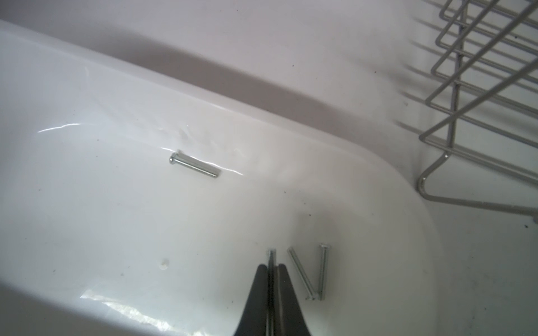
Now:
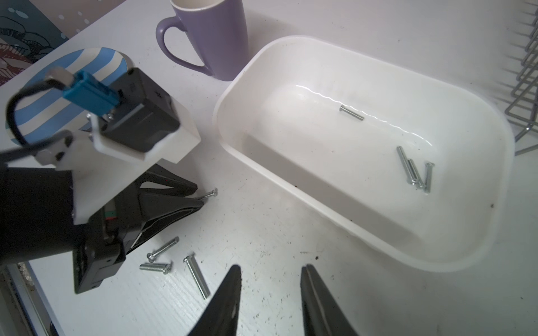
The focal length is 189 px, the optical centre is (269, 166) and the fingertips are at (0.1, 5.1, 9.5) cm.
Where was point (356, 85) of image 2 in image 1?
[190, 125]
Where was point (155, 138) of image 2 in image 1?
out of view
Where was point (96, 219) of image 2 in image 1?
out of view
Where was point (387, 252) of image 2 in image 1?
out of view
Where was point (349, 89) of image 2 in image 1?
[180, 129]
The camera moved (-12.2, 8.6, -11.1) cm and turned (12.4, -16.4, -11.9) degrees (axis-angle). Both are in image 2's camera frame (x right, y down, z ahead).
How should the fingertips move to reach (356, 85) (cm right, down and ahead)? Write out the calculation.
Match in image 1: (190, 125)
Lens distortion: small
Corrected for the turn = (190, 125) rotated by (-12.4, 16.4, 11.9) degrees = (254, 159)
Shift in x = 254 - 356 = -102 px
Pixels from centre = 254 - 269 = -15 px
Depth = (focal length × move right - pixels from centre × move ahead) / shift = (189 × (-12.2) - (-15) × (-11.1)) / (-102) = (-2305.8 - 166.5) / (-102) = -2472.3 / (-102) = 24.2 cm
Right of the camera ≈ 11.2 cm
Down from the camera ≈ -9.7 cm
From the fingertips = (right, down, depth) - fingertips = (11.2, -9.7, 24.2) - (0.1, 5.1, 9.5) = (11.1, -14.8, 14.7) cm
If I closed now, would that point be between the fingertips? no
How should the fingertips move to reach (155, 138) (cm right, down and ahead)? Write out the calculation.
Match in image 1: out of view, so can't triangulate
Estimated depth ≈ 10.7 cm
Right of the camera = (x - centre x) × depth / focal length = (155 - 269) × 10.7 / 189 = -6.5 cm
Down from the camera = (y - centre y) × depth / focal length = (138 - 166) × 10.7 / 189 = -1.6 cm
From the fingertips = (right, down, depth) - fingertips = (-6.5, -1.6, 10.7) - (0.1, 5.1, 9.5) = (-6.6, -6.7, 1.2) cm
If I closed now, would that point be between the fingertips? no
